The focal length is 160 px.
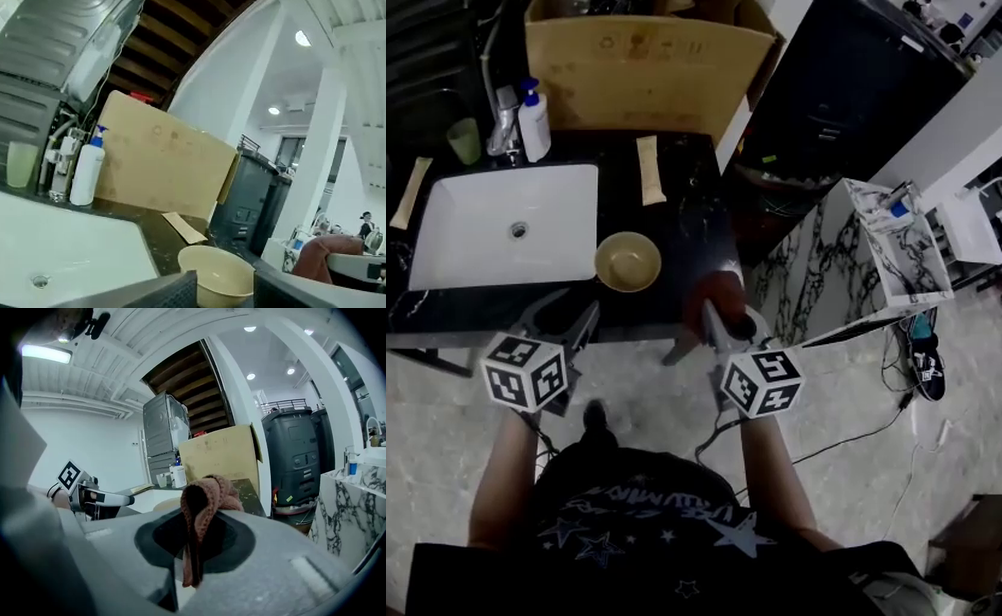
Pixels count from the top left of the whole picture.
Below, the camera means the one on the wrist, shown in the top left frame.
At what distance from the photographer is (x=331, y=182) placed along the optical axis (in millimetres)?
4395

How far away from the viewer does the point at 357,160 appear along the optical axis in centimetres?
262.0

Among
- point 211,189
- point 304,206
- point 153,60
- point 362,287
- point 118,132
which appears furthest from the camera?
point 153,60

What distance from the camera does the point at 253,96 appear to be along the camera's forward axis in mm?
993

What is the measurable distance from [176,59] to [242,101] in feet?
4.641

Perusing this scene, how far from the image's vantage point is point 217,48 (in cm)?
189.3

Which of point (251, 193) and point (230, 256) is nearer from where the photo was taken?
point (230, 256)

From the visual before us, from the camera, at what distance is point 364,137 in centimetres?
217.8

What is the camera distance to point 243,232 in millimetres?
1166

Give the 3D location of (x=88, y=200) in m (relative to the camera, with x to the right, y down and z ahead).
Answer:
(-0.274, 0.105, 0.382)

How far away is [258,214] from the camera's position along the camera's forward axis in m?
1.265

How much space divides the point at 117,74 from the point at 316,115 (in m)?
2.407

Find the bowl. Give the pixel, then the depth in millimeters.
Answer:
(217, 279), 188 millimeters

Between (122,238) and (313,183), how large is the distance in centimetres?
142.5

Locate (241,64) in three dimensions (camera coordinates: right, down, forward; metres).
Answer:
(0.334, -0.701, 1.167)

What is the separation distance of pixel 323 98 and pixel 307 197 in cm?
108.6

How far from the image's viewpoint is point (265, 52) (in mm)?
1031

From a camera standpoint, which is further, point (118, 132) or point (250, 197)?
point (250, 197)
